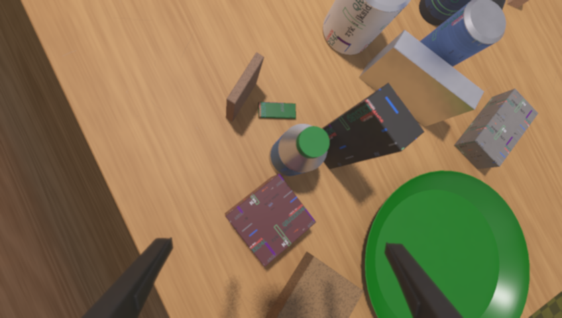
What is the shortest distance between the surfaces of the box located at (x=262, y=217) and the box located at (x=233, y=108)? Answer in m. 0.087
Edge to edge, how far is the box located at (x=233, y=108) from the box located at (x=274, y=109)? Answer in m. 0.015
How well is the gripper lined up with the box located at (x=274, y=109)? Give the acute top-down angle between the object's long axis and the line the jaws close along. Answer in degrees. 2
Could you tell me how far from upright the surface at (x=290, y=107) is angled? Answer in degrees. 90
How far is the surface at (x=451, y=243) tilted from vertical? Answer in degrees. 90
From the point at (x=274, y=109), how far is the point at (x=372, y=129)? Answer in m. 0.167
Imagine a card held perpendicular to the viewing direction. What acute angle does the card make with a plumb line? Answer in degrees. 77
